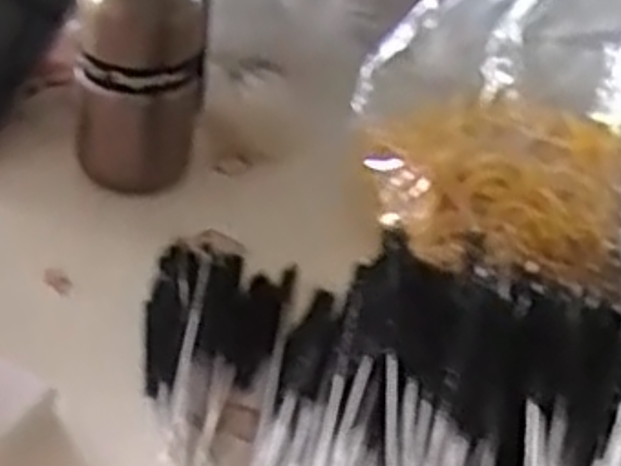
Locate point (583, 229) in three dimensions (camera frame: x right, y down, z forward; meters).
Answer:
(0.147, -0.002, 0.633)

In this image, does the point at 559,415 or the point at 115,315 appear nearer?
the point at 559,415

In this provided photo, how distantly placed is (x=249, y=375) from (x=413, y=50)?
234mm

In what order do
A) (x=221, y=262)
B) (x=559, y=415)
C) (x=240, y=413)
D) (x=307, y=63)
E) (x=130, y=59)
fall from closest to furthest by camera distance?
(x=559, y=415), (x=240, y=413), (x=221, y=262), (x=130, y=59), (x=307, y=63)

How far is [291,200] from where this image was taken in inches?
27.56

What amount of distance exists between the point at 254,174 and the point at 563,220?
8.15 inches

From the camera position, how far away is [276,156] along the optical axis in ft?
2.49

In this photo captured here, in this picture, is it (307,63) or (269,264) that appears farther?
(307,63)

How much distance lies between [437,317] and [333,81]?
357 millimetres

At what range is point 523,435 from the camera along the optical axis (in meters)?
0.49

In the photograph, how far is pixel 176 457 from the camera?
1.670ft

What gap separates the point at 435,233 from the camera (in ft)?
2.11

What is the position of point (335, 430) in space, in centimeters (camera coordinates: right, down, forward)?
(1.1, 9.1, 52.6)

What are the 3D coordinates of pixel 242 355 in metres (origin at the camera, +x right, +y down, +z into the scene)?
(-0.036, 0.063, 0.587)

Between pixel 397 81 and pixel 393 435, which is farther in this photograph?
pixel 397 81

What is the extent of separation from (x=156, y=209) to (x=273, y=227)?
7.4cm

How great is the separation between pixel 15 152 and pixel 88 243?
113 millimetres

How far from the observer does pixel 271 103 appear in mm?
742

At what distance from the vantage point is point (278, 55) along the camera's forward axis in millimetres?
800

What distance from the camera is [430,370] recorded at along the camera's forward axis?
0.52 m

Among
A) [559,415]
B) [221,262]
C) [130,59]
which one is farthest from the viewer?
[130,59]

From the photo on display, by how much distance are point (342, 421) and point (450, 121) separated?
218 mm

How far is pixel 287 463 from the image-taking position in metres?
0.53
